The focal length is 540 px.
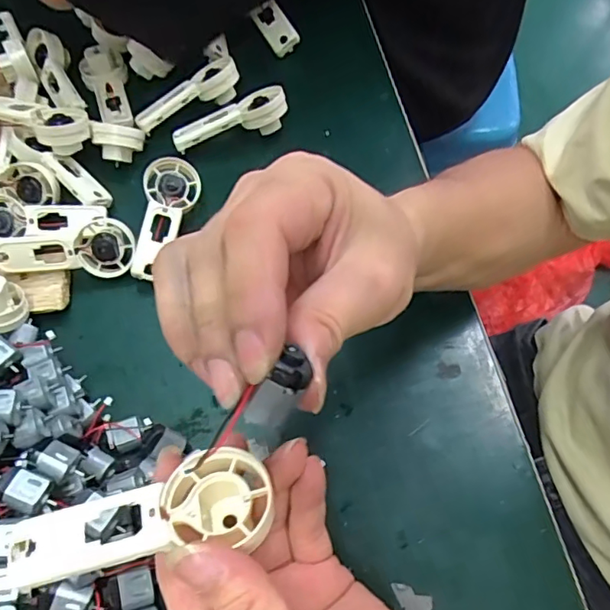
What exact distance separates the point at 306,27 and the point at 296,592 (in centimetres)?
45.8

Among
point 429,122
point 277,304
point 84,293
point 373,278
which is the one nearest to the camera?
point 277,304

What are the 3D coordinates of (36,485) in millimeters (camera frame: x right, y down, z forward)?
(-133, 90, 255)

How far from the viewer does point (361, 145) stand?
45.1 cm

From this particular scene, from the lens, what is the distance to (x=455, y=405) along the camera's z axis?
339 mm

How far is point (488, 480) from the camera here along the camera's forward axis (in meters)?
0.32

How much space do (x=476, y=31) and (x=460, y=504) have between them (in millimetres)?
554

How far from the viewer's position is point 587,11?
2.28 metres

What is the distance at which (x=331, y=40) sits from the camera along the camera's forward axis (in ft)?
1.64

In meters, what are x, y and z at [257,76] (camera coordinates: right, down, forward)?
(-0.042, -0.192, 0.480)

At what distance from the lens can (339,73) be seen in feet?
1.60

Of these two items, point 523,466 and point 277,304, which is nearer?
point 277,304

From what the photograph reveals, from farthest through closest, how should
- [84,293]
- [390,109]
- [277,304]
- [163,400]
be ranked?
[390,109]
[84,293]
[163,400]
[277,304]

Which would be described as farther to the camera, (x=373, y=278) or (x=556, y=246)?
(x=556, y=246)

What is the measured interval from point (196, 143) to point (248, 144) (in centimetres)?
4.1

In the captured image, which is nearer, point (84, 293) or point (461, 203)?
point (461, 203)

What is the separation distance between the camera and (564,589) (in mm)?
290

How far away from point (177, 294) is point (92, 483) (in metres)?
0.18

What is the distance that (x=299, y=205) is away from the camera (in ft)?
0.56

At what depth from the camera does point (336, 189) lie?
0.615 ft

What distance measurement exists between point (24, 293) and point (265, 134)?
0.22 m

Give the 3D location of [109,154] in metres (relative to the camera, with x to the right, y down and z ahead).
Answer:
(-0.151, -0.114, 0.425)

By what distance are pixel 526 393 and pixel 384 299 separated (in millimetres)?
318
